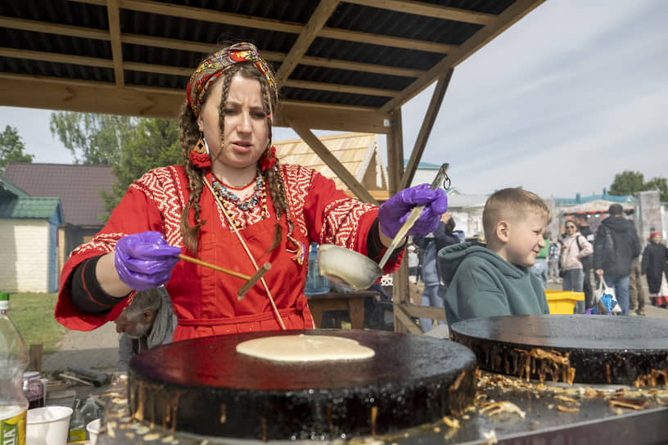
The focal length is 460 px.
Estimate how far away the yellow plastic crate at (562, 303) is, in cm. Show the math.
Edges: (545, 296), (584, 298)
Real size ≈ 23.5 cm
Apparent size = √((584 − 545)² + (298 − 296)²) = 39 px
Depth = focal length × real size / apparent size = 460 × 23.5 / 39 = 277.2 cm
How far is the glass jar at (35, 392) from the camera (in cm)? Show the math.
Edges: (32, 371), (36, 408)
Real size ≈ 13.2 cm
Apparent size = √((36 − 32)² + (408 − 371)²) = 37 px
Depth = focal length × real size / apparent size = 460 × 13.2 / 37 = 164.1 cm
